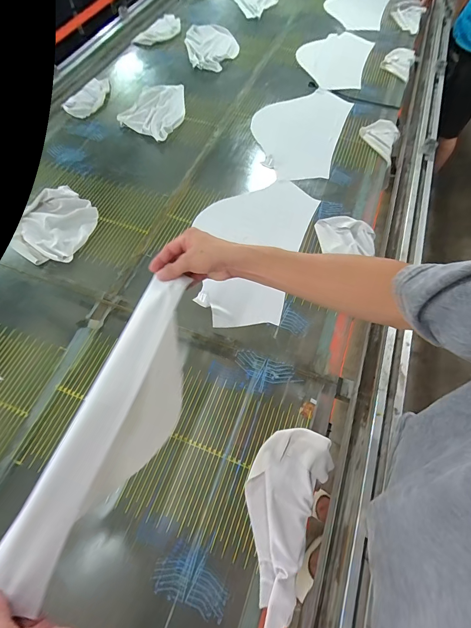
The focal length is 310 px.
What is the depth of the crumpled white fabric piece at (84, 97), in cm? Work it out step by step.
Opposite edges: (67, 114), (109, 80)
Physical size: about 18.7 cm
Size in pixels = sqrt((109 - 67)^2 + (114 - 80)^2) = 54 px
Depth = focal length * physical size / size in pixels = 310 * 18.7 / 54 = 107.4 cm
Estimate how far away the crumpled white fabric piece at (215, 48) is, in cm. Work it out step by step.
Opposite edges: (186, 48), (239, 48)
Physical size: about 21.1 cm
Size in pixels = 239 - 186 = 53 px
Depth = focal length * physical size / size in pixels = 310 * 21.1 / 53 = 123.4 cm
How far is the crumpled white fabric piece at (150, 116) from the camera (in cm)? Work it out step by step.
Opposite edges: (117, 115), (185, 115)
Physical size: about 23.2 cm
Size in pixels = 185 - 117 = 68 px
Depth = focal length * physical size / size in pixels = 310 * 23.2 / 68 = 105.8 cm
